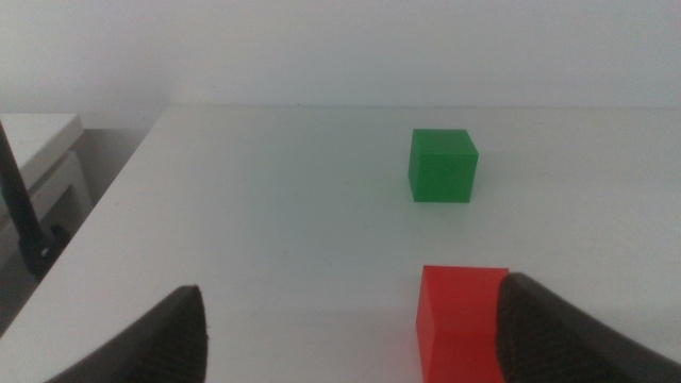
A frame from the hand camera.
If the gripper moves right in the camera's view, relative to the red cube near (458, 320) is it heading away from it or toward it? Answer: toward it
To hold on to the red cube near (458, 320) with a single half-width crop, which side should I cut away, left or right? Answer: left
